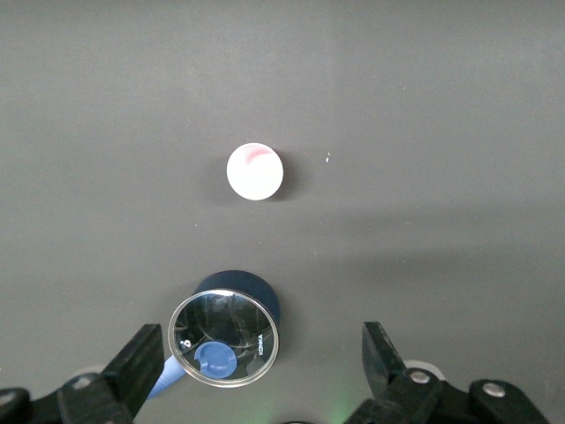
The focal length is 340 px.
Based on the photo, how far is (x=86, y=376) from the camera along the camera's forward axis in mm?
106

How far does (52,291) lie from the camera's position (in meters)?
0.618

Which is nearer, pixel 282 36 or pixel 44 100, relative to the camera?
pixel 282 36

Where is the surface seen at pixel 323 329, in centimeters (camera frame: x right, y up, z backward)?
(6.7, -20.0, -60.2)

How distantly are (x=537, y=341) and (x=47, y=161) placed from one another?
2.879 ft

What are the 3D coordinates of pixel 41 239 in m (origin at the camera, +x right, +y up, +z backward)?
(-0.426, -0.042, -0.592)

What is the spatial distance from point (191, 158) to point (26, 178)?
0.935ft

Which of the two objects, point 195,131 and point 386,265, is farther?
point 386,265

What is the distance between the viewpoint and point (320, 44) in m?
0.487

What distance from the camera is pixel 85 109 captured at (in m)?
0.530

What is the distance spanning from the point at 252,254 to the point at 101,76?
36.2 cm

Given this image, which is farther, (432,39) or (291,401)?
(291,401)

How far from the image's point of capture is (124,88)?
1.702 feet

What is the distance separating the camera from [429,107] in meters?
0.498

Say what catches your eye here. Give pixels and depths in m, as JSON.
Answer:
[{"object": "pale disc", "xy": [254, 171], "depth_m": 0.476}]

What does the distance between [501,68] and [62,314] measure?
834mm

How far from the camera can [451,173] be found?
52.0 centimetres

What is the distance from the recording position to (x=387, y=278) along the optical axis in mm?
571
